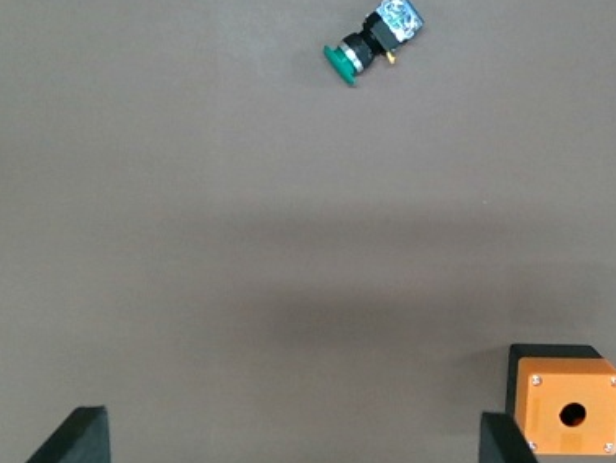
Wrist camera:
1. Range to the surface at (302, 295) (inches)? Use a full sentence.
The surface at (302, 295) is at a depth of 22.4 in.
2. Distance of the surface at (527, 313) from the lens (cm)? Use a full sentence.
The estimated depth of the surface at (527, 313) from the camera is 55.8 cm.
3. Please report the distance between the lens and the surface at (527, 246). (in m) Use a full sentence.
Relative to the camera, the surface at (527, 246) sits at a depth of 0.545 m.
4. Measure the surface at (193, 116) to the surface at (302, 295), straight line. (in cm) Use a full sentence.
A straight line from the surface at (193, 116) to the surface at (302, 295) would be 18.3 cm long.
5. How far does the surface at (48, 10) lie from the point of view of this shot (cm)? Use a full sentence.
In this image, the depth of the surface at (48, 10) is roughly 52.9 cm.
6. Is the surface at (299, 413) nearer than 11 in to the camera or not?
No
